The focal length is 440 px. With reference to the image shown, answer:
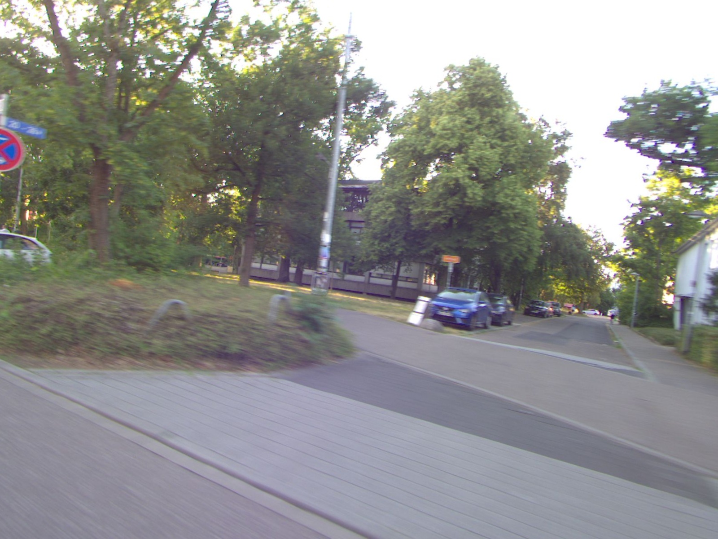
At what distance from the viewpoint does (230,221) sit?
19720 mm

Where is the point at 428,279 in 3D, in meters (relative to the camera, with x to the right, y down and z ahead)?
(7.44, 1.04, 48.05)

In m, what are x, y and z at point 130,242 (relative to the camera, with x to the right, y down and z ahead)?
(-5.90, -0.66, 11.19)

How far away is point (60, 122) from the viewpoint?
25.6 feet

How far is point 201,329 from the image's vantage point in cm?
601

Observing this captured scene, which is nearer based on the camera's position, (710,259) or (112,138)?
(112,138)

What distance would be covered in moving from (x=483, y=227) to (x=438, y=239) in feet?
9.79

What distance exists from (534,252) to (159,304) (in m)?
26.8

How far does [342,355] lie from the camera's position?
7.36 meters

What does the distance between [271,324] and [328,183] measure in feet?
45.5

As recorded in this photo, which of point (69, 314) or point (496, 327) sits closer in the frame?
point (69, 314)

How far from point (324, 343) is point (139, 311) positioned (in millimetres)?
2889

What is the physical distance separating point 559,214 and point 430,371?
36486 mm

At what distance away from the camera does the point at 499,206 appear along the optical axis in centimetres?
2559

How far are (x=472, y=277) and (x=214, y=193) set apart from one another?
31.3 meters

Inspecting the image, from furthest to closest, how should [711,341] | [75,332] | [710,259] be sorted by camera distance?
[710,259]
[711,341]
[75,332]

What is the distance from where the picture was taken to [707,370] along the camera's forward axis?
12.0 metres

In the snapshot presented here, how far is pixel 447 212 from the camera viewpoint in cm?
2605

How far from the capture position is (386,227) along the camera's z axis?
30.7 metres

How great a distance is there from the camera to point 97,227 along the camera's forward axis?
9947 millimetres

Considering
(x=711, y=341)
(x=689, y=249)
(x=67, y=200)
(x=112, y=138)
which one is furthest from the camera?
(x=689, y=249)

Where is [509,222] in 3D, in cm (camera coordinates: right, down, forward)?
(875, -262, 2649)

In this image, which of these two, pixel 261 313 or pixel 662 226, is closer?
pixel 261 313
